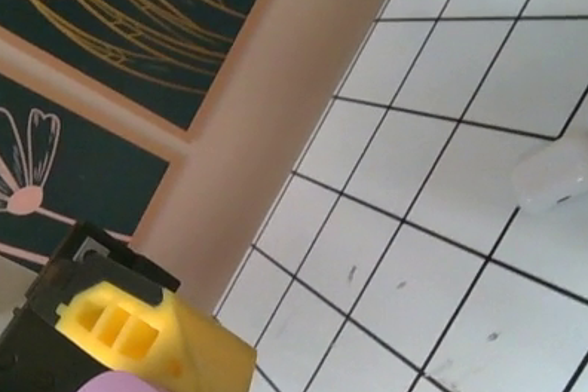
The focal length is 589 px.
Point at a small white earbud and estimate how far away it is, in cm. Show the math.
Position in the image: (558, 170)
Endpoints: (542, 146), (572, 198)
Size in pixels = √((572 - 542)² + (198 - 146)²) = 60 px
True size ≈ 4.3 cm
Depth = focal length · true size / size in pixels = 589 · 4.3 / 60 = 42.2 cm
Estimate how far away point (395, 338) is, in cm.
48.1
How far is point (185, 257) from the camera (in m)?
0.761
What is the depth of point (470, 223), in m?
0.466
